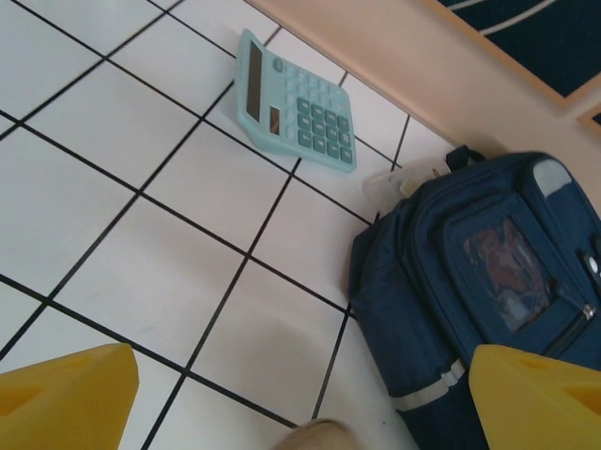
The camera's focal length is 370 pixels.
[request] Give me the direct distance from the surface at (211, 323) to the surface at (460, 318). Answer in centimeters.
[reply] 18.4 cm
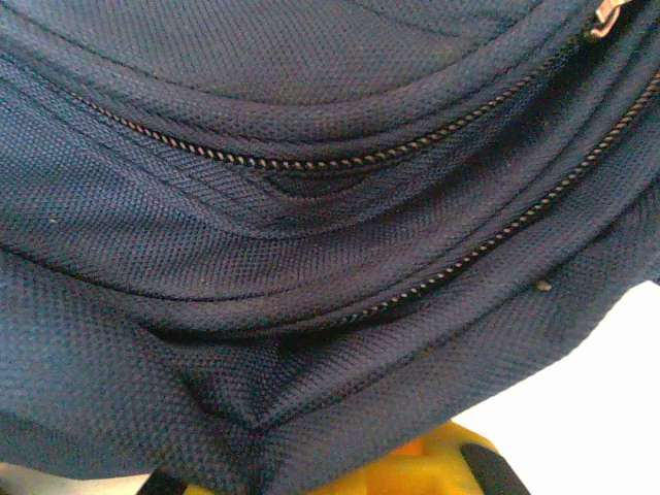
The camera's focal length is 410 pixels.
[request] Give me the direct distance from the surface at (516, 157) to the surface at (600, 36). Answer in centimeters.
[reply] 2.2 cm
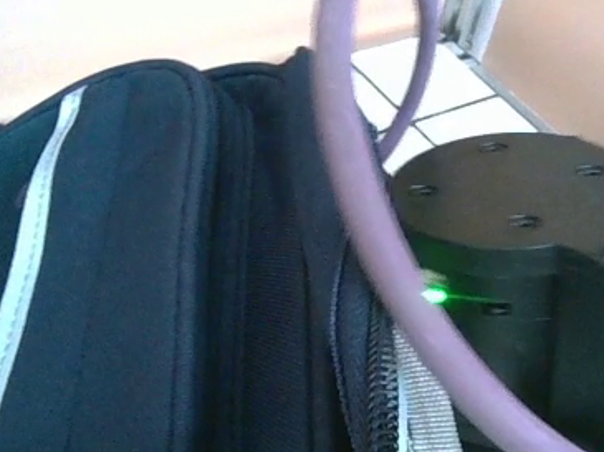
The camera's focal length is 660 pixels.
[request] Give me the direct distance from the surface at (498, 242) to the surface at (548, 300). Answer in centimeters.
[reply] 1.5 cm
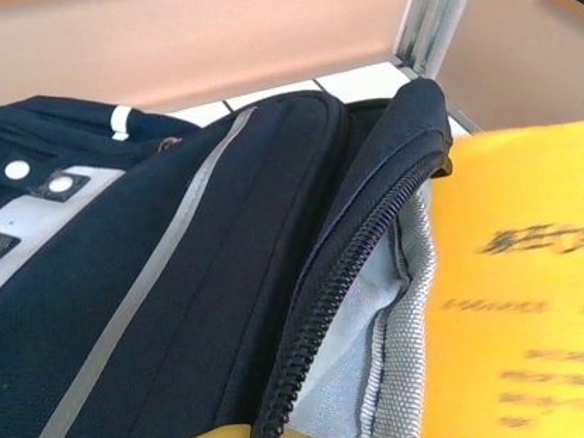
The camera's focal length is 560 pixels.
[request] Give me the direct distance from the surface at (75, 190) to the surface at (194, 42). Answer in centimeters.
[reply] 23.3 cm
